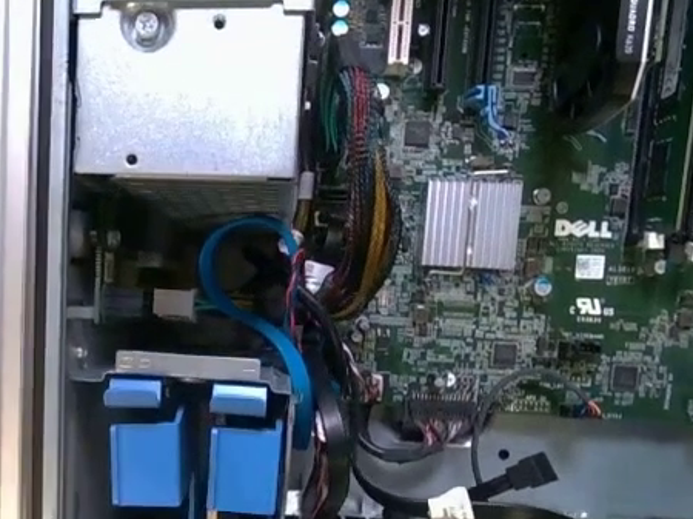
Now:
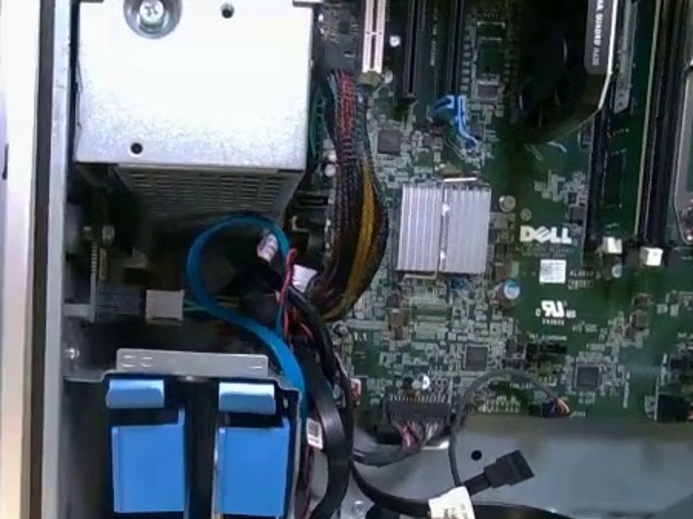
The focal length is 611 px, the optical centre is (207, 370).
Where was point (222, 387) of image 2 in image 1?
[216, 389]
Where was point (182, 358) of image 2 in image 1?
[178, 360]
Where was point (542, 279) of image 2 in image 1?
[578, 275]
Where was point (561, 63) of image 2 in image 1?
[594, 51]
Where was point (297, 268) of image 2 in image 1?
[314, 266]
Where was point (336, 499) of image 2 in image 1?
[339, 498]
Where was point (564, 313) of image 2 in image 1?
[601, 310]
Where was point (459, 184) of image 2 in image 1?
[490, 176]
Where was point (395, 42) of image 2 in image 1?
[423, 31]
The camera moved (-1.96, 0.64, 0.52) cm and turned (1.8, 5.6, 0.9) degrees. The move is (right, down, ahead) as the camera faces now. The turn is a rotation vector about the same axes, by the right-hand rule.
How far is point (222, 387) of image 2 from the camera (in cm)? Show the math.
Same point in image 1: (216, 389)
Lens distortion: small
Without the rotation = (216, 389) rotated by (-1.8, -5.6, -0.9) degrees = (157, 409)
Disparity in x = 157 - 222 = -65 px
Pixels from centre = 157 - 207 = -50 px
Depth = (focal length · move right - pixels from centre · move ahead) / disparity = (611 · (-1.96) - (-50) · 0.52) / (-65) = (-1197.56 - (-26)) / (-65) = -1171.56 / (-65) = 18.0 cm
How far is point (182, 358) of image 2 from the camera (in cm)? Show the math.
Same point in image 1: (178, 360)
Lens distortion: small
Without the rotation = (178, 360) rotated by (-1.8, -5.6, -0.9) degrees = (118, 380)
Disparity in x = 118 - 182 = -64 px
Pixels from centre = 118 - 207 = -89 px
Depth = (focal length · move right - pixels from centre · move ahead) / disparity = (611 · (-1.96) - (-89) · 0.52) / (-64) = (-1197.56 - (-46.28)) / (-64) = -1151.28 / (-64) = 18.0 cm
